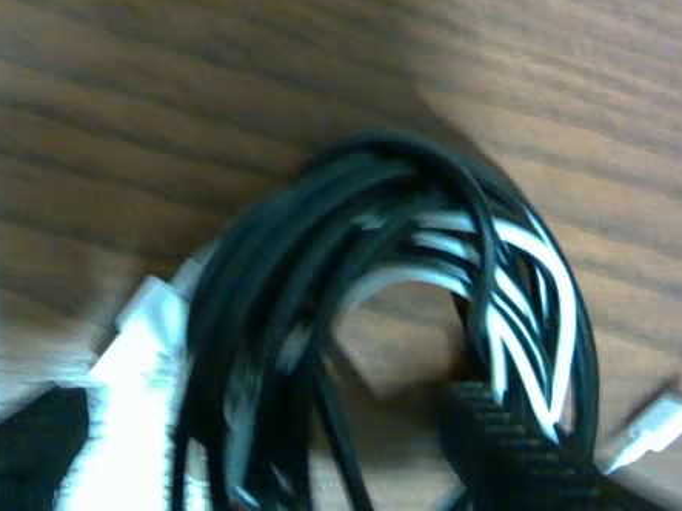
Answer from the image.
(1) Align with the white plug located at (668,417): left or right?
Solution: right
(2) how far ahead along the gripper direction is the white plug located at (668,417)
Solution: 5.3 centimetres
